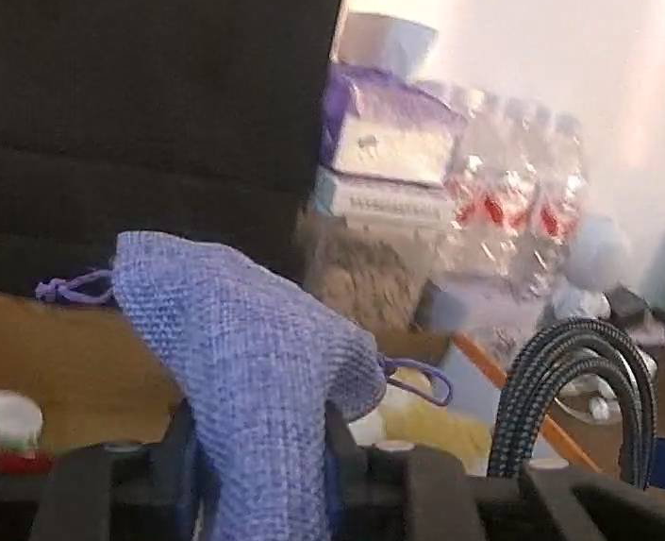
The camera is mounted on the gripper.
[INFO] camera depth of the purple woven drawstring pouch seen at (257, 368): 12 centimetres
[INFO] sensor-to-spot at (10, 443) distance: 34 centimetres
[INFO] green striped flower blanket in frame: NO
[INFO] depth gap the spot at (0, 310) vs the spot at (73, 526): 30 centimetres
